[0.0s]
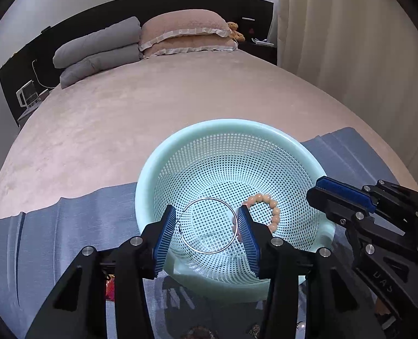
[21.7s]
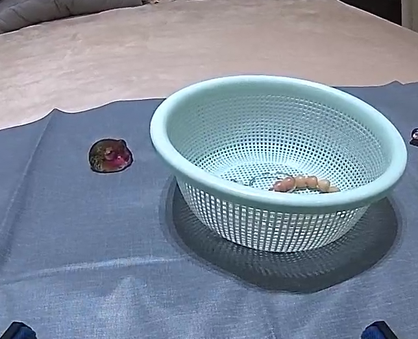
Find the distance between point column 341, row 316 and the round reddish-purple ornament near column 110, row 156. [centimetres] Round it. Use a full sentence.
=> The Euclidean distance from point column 341, row 316 to the round reddish-purple ornament near column 110, row 156 measures 27 cm.
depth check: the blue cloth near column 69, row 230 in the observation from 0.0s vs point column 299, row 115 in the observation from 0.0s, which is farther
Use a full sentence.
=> Of the blue cloth near column 69, row 230 in the observation from 0.0s and point column 299, row 115 in the observation from 0.0s, the one farther from the camera is point column 299, row 115 in the observation from 0.0s.
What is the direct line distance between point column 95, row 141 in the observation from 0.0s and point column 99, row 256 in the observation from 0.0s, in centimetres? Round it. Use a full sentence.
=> Going straight from point column 95, row 141 in the observation from 0.0s to point column 99, row 256 in the observation from 0.0s covers 32 cm.
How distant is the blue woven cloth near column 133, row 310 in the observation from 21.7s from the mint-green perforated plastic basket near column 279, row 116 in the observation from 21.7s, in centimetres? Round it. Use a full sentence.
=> Going straight from the mint-green perforated plastic basket near column 279, row 116 in the observation from 21.7s to the blue woven cloth near column 133, row 310 in the observation from 21.7s covers 23 cm.
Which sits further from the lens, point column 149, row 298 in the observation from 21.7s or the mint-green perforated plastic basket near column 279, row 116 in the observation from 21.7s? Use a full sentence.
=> Of the mint-green perforated plastic basket near column 279, row 116 in the observation from 21.7s and point column 149, row 298 in the observation from 21.7s, the camera is farther from the mint-green perforated plastic basket near column 279, row 116 in the observation from 21.7s.
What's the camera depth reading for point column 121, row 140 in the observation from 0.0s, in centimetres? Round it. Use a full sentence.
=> Seen from the camera, point column 121, row 140 in the observation from 0.0s lies at a depth of 30 cm.
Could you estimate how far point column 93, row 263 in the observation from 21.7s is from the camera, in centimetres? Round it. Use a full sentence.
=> The distance from the camera to point column 93, row 263 in the observation from 21.7s comes out to 29 cm.
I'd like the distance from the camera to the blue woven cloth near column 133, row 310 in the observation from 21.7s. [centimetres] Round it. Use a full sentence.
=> From the lens, the blue woven cloth near column 133, row 310 in the observation from 21.7s is about 25 cm away.
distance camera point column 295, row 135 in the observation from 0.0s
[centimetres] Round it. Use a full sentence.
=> Point column 295, row 135 in the observation from 0.0s has a depth from the camera of 32 cm.
